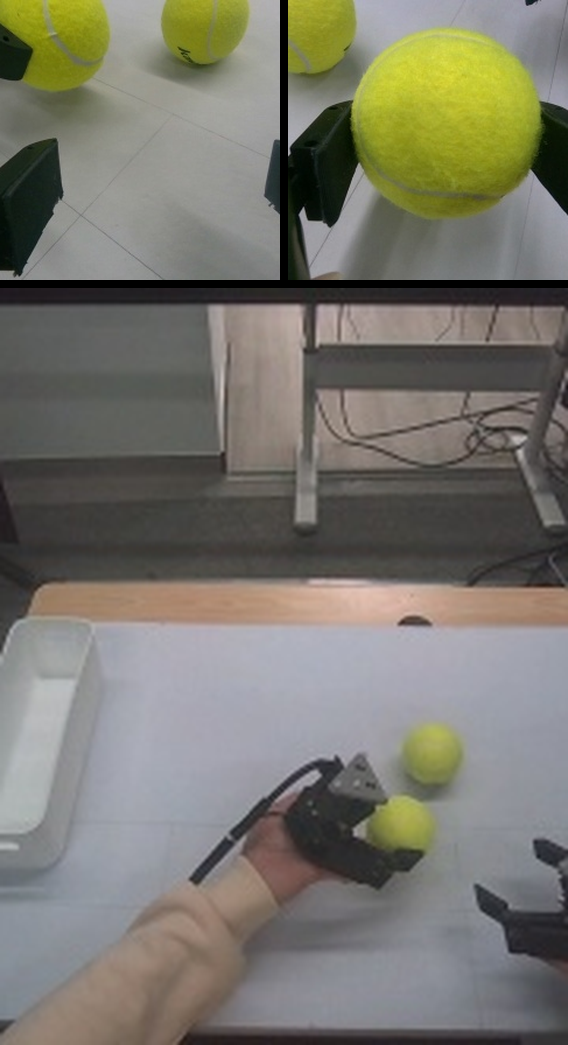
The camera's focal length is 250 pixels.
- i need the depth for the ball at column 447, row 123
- approx. 6.7 cm
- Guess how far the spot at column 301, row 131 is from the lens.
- approx. 14.6 cm
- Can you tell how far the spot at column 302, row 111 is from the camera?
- approx. 15.2 cm
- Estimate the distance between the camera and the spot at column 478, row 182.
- approx. 7.0 cm
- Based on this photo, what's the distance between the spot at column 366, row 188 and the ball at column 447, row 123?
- approx. 8.4 cm
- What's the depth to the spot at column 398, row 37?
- approx. 19.8 cm
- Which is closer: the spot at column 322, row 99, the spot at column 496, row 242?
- the spot at column 496, row 242
